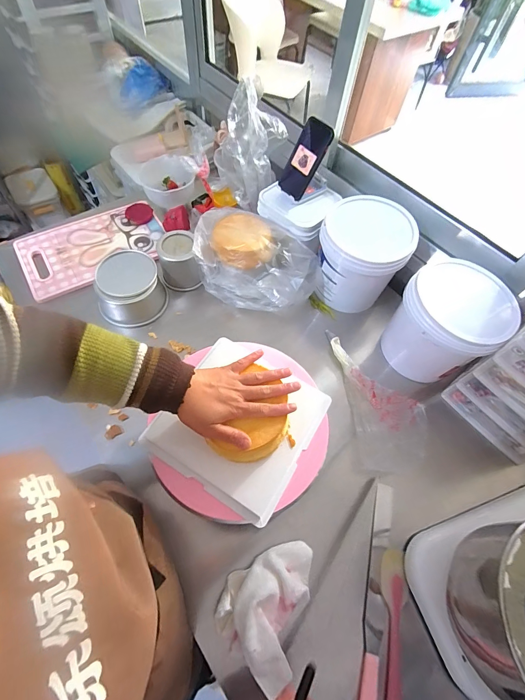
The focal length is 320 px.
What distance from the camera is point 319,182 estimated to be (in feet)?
2.629

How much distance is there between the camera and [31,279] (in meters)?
0.768

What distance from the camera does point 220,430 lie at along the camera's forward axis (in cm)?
43.1

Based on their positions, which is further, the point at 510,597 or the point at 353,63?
the point at 353,63

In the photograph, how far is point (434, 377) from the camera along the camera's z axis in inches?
27.90

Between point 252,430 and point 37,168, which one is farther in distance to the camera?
point 37,168

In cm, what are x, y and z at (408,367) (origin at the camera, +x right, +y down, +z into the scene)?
(33.6, 4.1, 74.6)

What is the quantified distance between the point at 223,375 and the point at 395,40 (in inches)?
101.43

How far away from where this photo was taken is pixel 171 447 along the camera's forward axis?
1.631 feet

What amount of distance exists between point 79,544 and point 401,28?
282.4 centimetres

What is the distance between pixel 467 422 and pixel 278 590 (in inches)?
20.21

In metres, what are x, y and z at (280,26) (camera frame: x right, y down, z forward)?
(0.117, -2.086, 2.087)

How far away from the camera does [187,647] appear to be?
1.517ft

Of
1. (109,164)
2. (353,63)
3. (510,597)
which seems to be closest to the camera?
(510,597)

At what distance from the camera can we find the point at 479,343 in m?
0.577

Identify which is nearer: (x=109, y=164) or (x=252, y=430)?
(x=252, y=430)

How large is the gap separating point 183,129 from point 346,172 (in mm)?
646

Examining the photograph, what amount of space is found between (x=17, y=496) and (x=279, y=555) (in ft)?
1.357

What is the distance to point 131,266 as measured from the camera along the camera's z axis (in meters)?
0.754

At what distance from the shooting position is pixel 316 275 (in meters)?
0.754

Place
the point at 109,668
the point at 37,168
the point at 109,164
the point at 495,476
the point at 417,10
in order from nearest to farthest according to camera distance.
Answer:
1. the point at 109,668
2. the point at 495,476
3. the point at 109,164
4. the point at 37,168
5. the point at 417,10

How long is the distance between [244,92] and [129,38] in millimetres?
1049

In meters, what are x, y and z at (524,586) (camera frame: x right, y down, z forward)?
(0.312, 0.282, 0.386)
